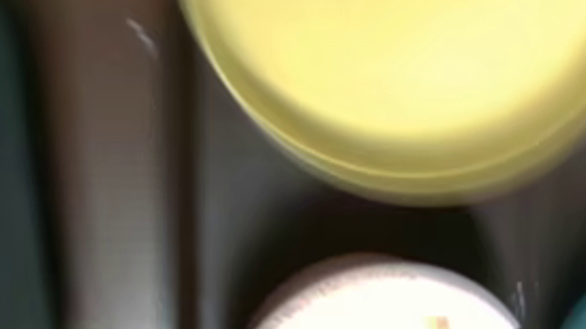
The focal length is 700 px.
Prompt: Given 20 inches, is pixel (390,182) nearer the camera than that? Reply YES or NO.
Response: YES

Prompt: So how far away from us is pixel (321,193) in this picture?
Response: 10.9 inches

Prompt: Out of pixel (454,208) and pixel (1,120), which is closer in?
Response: Pixel (1,120)

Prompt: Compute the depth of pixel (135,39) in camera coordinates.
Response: 10.0 inches

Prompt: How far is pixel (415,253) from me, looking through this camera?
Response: 11.3 inches

